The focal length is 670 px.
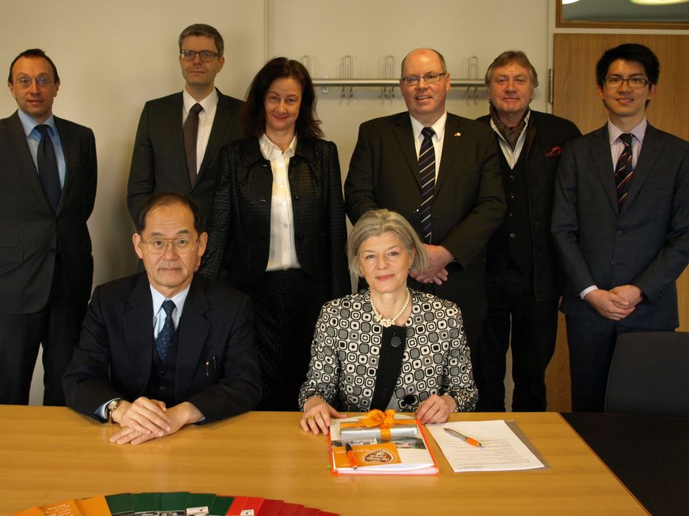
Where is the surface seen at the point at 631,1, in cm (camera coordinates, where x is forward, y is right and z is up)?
(417, 176, 157)

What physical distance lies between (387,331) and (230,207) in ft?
3.56

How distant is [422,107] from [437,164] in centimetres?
25

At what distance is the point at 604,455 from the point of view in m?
1.62

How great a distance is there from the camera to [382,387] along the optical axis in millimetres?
2097

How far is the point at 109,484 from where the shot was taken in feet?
4.77

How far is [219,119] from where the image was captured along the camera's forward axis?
336 cm

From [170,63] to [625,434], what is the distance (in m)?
3.24

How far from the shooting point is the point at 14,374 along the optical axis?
10.0 feet

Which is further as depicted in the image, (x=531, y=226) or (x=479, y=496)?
(x=531, y=226)

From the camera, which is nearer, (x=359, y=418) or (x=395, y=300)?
(x=359, y=418)

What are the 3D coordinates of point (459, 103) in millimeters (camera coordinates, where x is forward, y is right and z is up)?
(4102, 696, 936)

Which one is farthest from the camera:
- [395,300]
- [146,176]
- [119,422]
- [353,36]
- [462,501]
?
[353,36]

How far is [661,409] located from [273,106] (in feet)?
6.13

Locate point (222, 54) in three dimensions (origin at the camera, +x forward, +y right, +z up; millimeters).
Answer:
(3470, -629, 1051)

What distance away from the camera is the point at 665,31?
4.18 m

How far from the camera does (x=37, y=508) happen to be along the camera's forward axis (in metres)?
1.34

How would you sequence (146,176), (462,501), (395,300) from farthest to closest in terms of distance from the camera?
(146,176) → (395,300) → (462,501)

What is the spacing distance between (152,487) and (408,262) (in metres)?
1.10

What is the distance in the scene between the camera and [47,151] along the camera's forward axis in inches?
123

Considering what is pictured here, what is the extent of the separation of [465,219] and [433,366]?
0.92 m

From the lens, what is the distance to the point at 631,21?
416 cm

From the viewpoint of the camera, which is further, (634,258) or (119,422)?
(634,258)
